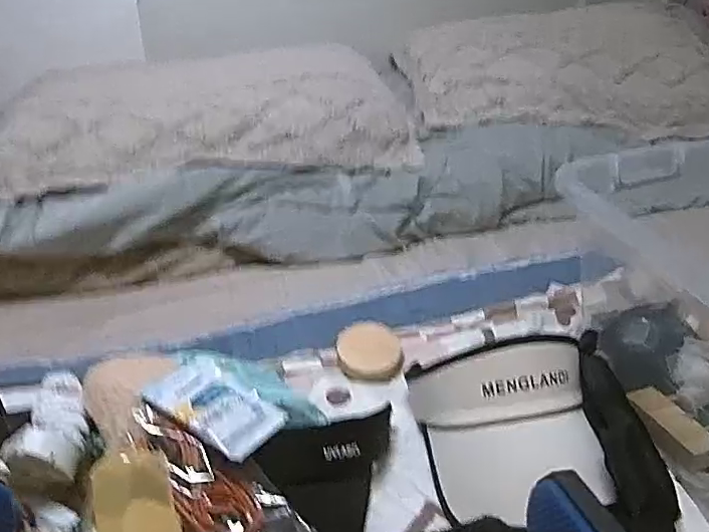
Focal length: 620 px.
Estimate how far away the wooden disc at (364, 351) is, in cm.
60.1
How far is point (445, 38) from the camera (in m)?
1.062
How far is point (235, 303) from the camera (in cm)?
79.1
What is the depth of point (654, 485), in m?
0.347
